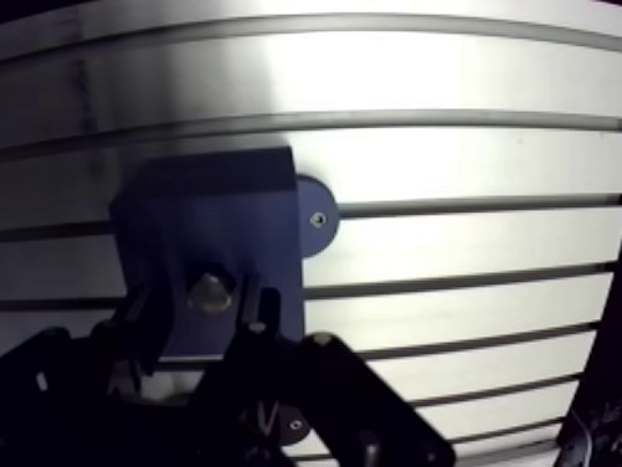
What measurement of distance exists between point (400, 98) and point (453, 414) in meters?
0.233

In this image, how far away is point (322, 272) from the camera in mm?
269

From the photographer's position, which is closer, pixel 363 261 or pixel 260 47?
pixel 260 47

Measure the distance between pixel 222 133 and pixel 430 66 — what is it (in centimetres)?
11.2

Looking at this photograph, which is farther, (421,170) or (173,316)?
(421,170)

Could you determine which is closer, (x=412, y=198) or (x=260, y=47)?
(x=260, y=47)

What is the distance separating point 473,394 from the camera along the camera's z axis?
12.83 inches

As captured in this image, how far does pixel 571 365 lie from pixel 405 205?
0.199 metres

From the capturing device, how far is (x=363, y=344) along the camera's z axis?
0.293 m

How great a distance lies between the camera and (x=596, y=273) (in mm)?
289

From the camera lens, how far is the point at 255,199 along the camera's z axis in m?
0.173

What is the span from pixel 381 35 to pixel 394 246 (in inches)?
4.56

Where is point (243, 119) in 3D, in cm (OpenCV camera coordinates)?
(-3.4, -5.8, 23.7)

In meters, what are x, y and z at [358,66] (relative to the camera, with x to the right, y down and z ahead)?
(0.024, -0.083, 0.225)

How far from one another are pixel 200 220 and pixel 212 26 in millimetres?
108

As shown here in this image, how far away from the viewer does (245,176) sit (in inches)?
7.56

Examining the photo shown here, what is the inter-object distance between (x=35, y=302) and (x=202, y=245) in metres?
0.172

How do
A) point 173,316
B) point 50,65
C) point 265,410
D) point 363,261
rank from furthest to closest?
point 363,261 → point 50,65 → point 173,316 → point 265,410

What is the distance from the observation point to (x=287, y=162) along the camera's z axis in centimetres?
20.8

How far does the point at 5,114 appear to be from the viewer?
21.7 centimetres

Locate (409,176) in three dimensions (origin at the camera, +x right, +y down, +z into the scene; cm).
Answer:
(5.2, -3.0, 25.0)

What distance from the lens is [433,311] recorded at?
0.287 m

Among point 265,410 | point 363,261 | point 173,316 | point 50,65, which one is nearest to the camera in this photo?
point 265,410
